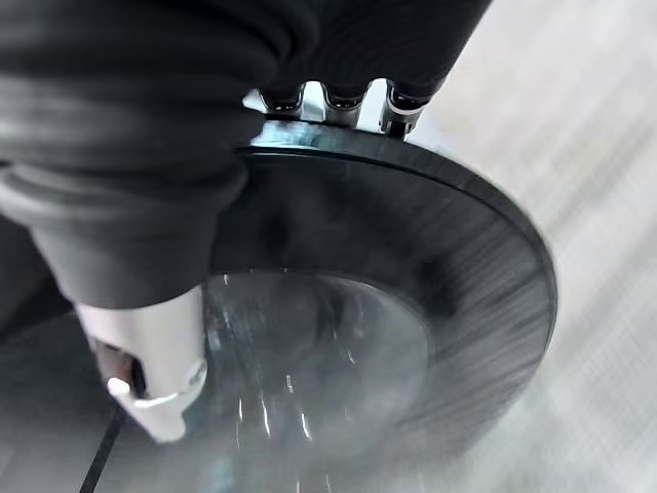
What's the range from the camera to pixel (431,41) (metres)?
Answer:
0.073
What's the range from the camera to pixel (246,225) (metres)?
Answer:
0.135
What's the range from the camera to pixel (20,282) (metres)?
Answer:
0.134
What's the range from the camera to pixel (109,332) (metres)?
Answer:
0.066
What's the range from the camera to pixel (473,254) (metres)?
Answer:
0.159
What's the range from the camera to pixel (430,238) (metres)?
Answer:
0.148
